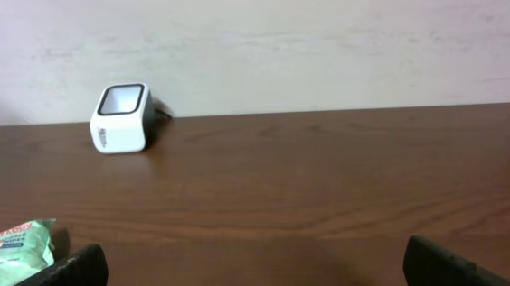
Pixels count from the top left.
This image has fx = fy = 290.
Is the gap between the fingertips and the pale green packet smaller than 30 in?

yes

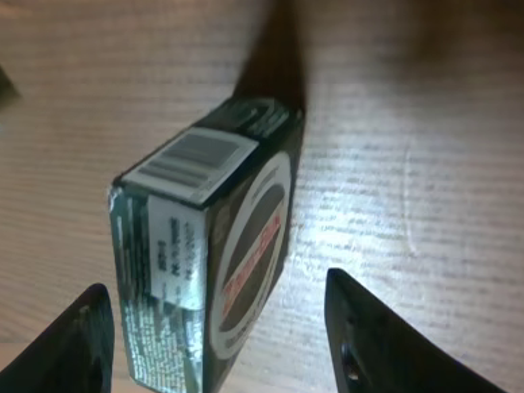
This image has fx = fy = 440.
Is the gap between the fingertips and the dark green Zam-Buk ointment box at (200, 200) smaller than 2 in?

yes

